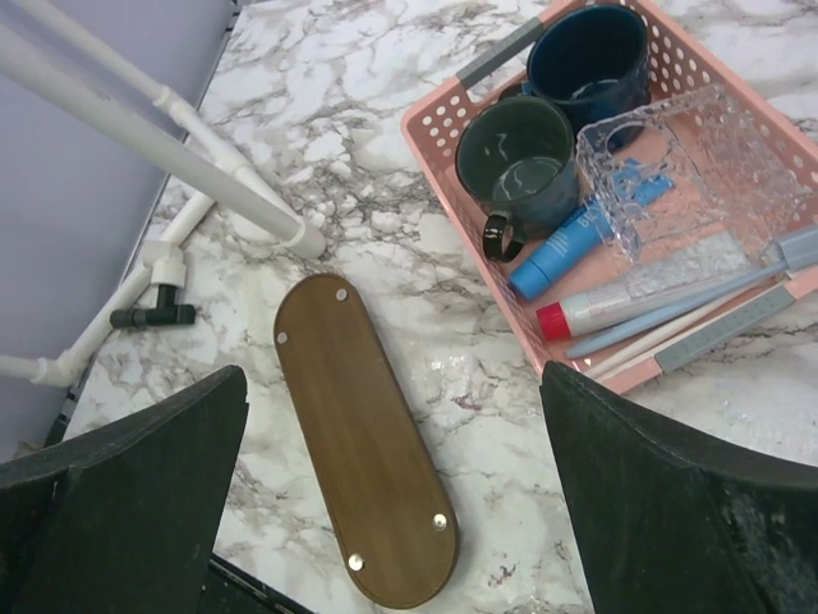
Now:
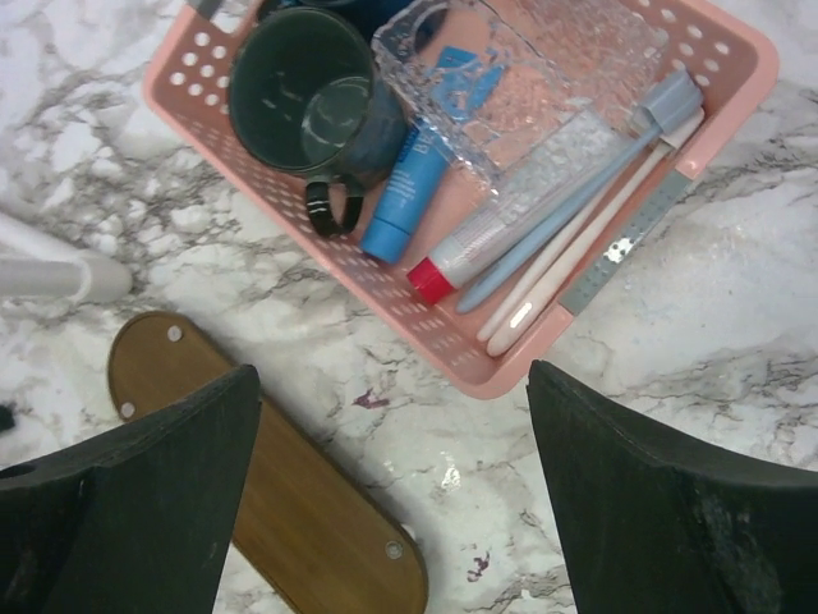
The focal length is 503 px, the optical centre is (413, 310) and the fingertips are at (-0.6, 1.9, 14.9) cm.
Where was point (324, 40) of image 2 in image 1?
[541, 125]
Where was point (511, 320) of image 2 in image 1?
[607, 375]
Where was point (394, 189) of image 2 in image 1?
[551, 245]
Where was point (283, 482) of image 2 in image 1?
[374, 436]
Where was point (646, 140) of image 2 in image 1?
[772, 270]
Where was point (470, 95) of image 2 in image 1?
[637, 187]
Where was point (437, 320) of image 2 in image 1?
[547, 353]
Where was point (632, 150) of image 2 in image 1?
[757, 274]
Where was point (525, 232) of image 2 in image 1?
[644, 311]
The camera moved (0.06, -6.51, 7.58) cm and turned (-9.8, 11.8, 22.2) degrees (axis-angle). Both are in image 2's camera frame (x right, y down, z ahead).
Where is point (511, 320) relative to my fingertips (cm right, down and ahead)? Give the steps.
Match in image 1: (607, 375)
Lens distortion: small
With the camera's turn undone = (607, 375) rotated by (9.8, -11.8, -22.2) degrees = (491, 234)
Shift in y = 234 - 320 = -86 px
Pixels from centre = 234 - 310 = -76 px
Depth = (focal length * move down - pixels from centre * move ahead) / shift = (503 * (-6.51) - (-76) * 7.58) / (-86) = (-3274.53 - (-576.08)) / (-86) = -2698.45 / (-86) = 31.4 cm
Right of the camera = (x - centre x) * depth / focal length = (511 - 413) * 31.4 / 503 = 6.1 cm
Down from the camera = (y - centre y) * depth / focal length = (320 - 310) * 31.4 / 503 = 0.6 cm
From the fingertips = (right, down, depth) - fingertips = (6.1, 0.6, 31.4) - (-0.6, 1.9, 14.9) = (6.7, -1.3, 16.5) cm
Is that point where the fingertips would close? no
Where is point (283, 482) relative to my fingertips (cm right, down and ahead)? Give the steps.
Match in image 1: (374, 436)
Lens distortion: small
With the camera's turn undone = (374, 436) rotated by (9.8, -11.8, -22.2) degrees = (307, 377)
Shift in y = 377 - 482 = -105 px
Pixels from centre = 377 - 310 = 67 px
Depth = (focal length * move down - pixels from centre * move ahead) / shift = (503 * (-6.51) - 67 * 7.58) / (-105) = (-3274.53 - 507.86) / (-105) = -3782.39 / (-105) = 36.0 cm
Right of the camera = (x - centre x) * depth / focal length = (283 - 413) * 36.0 / 503 = -9.3 cm
Down from the camera = (y - centre y) * depth / focal length = (482 - 310) * 36.0 / 503 = 12.3 cm
From the fingertips = (right, down, depth) - fingertips = (-9.3, 12.3, 36.0) - (-0.6, 1.9, 14.9) = (-8.7, 10.4, 21.1) cm
Is that point where the fingertips would close? no
